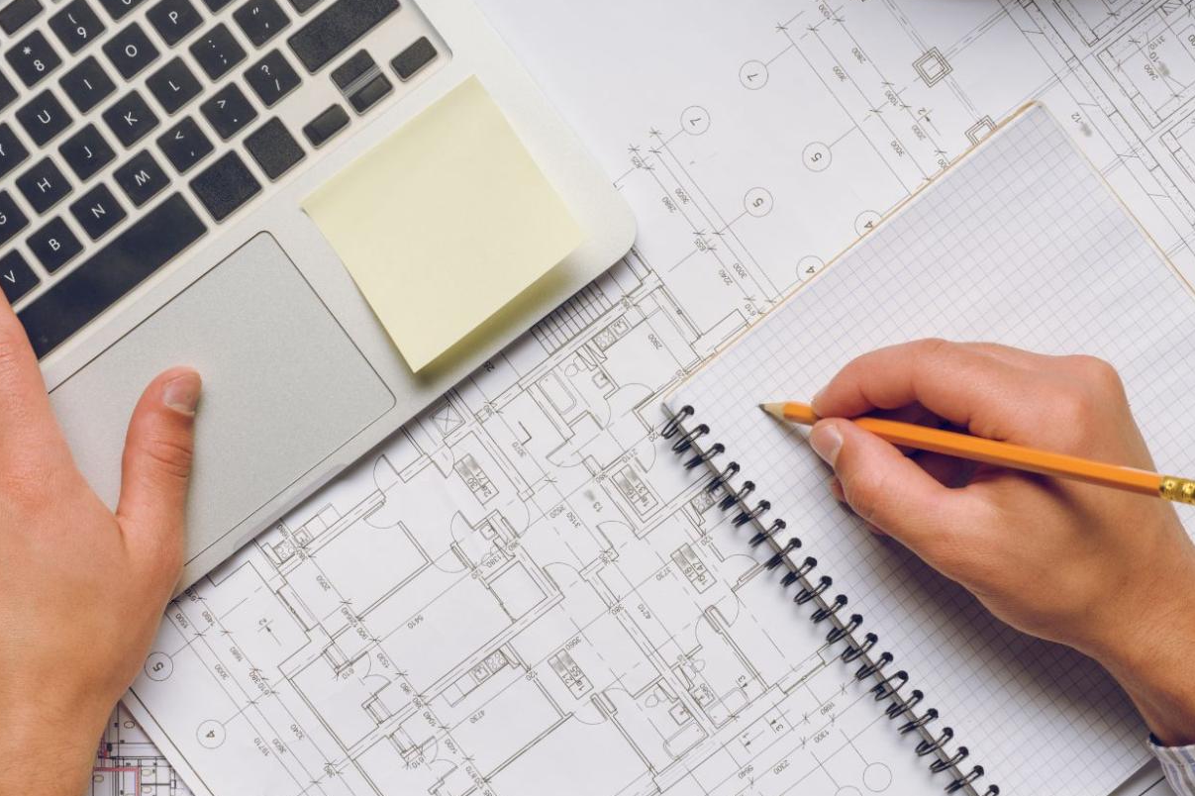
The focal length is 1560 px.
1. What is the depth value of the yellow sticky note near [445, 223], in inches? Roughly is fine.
~22 inches
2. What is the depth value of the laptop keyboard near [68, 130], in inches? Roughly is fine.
~22 inches
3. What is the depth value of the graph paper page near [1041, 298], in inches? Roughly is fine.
~23 inches
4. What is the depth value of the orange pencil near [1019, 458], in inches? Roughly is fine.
~20 inches
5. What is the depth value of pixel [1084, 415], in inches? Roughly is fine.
~21 inches
